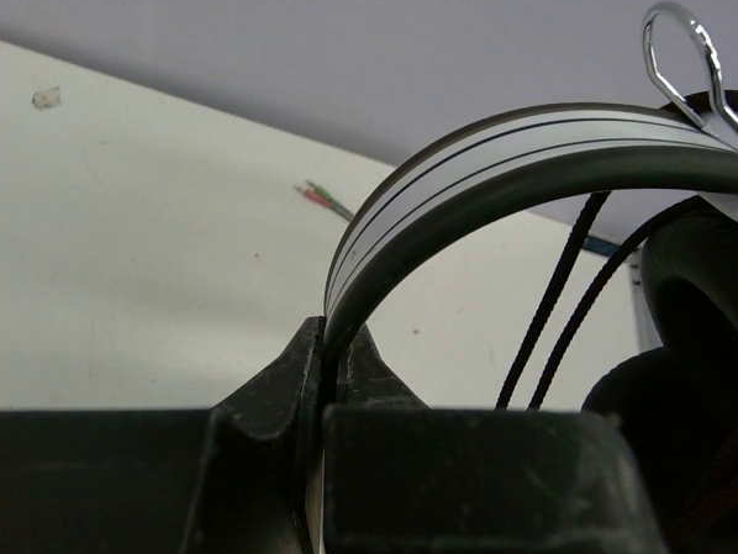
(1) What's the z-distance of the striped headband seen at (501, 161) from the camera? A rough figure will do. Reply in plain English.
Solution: Looks like 99 mm.
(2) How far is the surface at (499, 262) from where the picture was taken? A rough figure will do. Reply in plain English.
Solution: 672 mm, roughly.
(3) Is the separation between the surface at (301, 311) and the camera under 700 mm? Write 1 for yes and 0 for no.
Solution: 1
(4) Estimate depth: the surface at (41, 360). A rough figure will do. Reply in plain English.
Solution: About 415 mm from the camera.
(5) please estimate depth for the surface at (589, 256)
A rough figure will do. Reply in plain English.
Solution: That's 752 mm.
